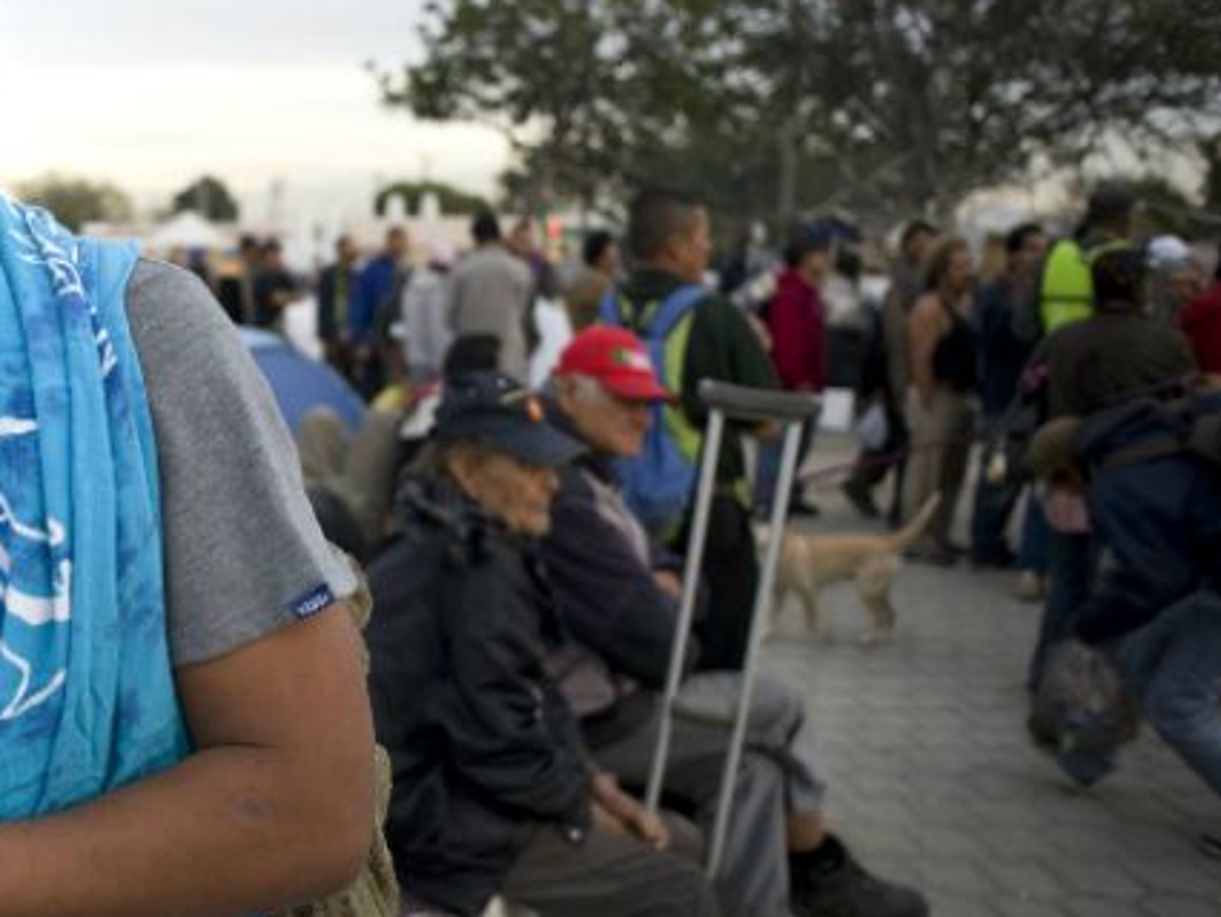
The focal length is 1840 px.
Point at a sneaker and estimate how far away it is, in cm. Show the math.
Location: (855, 901)
Edges: (789, 884), (930, 915)
Apparent size = √((930 - 789)² + (915 - 884)²) = 144 px
Actual size ≈ 24.6 cm
Distance from the camera = focal length · actual size / apparent size = 1840 · 24.6 / 144 = 314.3 cm
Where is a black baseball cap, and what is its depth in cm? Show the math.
Location: (503, 419)
Edges: (442, 394), (580, 454)
Apparent size = √((580 - 442)² + (454 - 394)²) = 150 px
Actual size ≈ 22.0 cm
Distance from the camera = focal length · actual size / apparent size = 1840 · 22.0 / 150 = 269.9 cm
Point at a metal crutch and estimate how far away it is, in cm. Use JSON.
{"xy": [689, 586], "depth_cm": 281.5}
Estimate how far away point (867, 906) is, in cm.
313.5
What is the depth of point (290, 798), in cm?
116.2
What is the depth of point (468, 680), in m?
2.533
